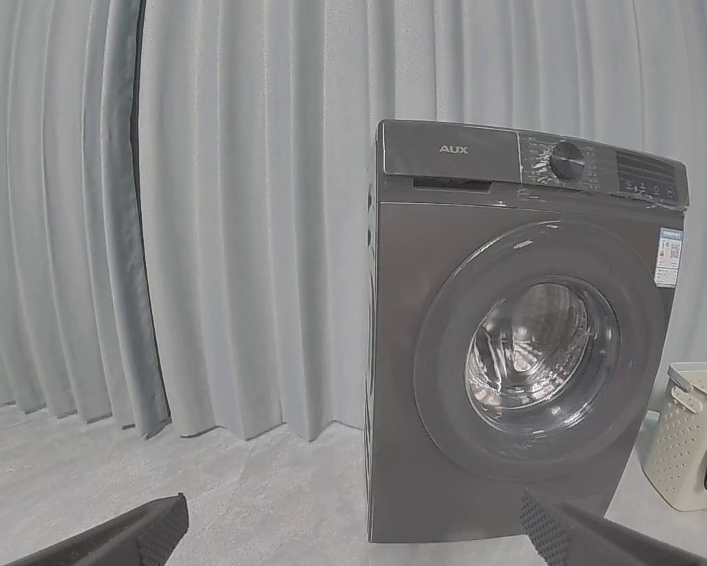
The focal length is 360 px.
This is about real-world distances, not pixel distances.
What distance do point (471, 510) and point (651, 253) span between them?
0.617 metres

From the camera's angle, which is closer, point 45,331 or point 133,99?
point 133,99

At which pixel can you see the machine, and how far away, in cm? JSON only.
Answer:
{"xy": [512, 341], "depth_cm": 67.9}

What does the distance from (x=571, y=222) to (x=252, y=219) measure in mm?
782

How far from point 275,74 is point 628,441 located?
122.6 cm

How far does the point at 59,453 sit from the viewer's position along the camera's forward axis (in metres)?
0.885

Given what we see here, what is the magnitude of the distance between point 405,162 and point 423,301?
213 mm

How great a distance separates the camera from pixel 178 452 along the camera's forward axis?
979 mm

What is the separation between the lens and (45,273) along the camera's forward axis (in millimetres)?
987

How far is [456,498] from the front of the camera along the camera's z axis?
2.066ft

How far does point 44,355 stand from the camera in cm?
101.9

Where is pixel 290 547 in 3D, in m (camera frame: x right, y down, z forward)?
(-0.140, 0.583, 0.658)

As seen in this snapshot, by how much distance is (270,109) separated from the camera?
2.980 ft

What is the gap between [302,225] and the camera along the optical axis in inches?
37.57

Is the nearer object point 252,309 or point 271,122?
point 271,122

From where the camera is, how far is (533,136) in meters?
0.516

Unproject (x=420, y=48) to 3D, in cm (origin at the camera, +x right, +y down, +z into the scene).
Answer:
(18.9, -66.7, 91.8)

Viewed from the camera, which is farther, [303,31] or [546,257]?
[303,31]
